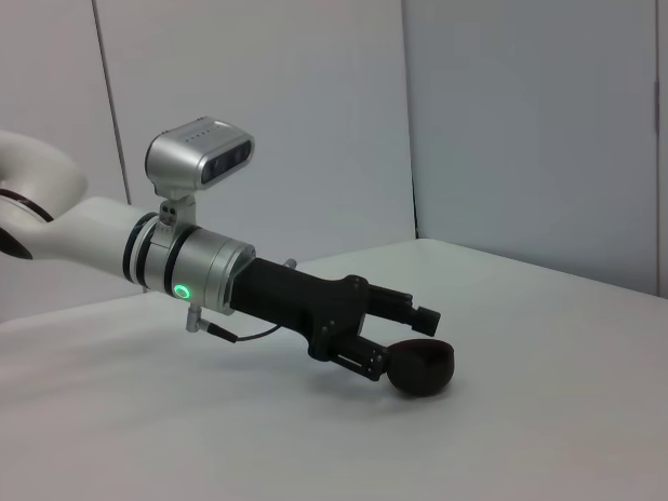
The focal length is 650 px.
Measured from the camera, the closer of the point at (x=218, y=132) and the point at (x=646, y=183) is the point at (x=218, y=132).
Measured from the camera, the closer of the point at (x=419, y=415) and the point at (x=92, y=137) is the point at (x=419, y=415).
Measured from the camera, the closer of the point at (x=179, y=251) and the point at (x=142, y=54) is the point at (x=179, y=251).
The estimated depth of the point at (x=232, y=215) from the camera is 832 mm.
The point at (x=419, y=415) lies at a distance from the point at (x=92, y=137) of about 500 mm.
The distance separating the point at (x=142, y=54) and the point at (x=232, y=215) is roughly 216 mm.
